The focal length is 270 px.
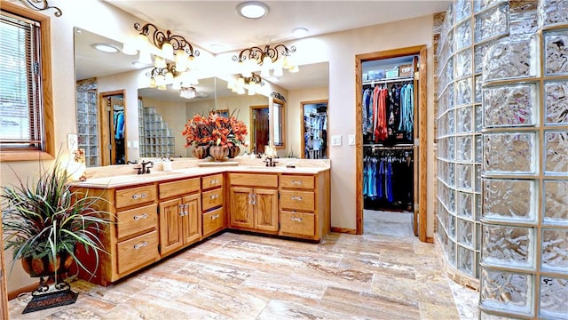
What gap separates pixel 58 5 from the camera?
2.12 meters

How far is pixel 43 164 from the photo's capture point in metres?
2.06

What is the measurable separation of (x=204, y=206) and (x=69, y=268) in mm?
1199

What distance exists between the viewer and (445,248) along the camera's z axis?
236cm

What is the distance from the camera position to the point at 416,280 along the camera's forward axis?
2.09m

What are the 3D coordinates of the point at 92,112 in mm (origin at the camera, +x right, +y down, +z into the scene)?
(-1733, -430, 2438)

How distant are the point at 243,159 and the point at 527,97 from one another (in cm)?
324

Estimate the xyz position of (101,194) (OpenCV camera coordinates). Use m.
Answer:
(-1.37, 0.26, 2.01)

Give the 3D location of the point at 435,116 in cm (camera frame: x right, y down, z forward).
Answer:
(160, -46, 285)

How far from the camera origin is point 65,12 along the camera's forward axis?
85.1 inches

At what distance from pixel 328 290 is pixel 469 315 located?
875 millimetres

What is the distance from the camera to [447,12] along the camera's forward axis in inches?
94.3

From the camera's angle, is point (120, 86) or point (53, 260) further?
point (120, 86)

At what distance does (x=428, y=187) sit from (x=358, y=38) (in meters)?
1.84

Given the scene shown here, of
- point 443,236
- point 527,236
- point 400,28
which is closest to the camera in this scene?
point 527,236

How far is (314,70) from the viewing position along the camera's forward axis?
3.34 metres

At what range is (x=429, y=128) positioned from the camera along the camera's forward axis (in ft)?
9.51

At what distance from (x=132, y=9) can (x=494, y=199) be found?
10.4 ft

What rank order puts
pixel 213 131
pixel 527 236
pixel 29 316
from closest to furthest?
1. pixel 527 236
2. pixel 29 316
3. pixel 213 131

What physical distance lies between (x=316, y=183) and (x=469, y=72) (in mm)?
1600

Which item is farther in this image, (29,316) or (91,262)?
(91,262)

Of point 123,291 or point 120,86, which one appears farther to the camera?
point 120,86

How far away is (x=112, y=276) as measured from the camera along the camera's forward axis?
6.58 feet
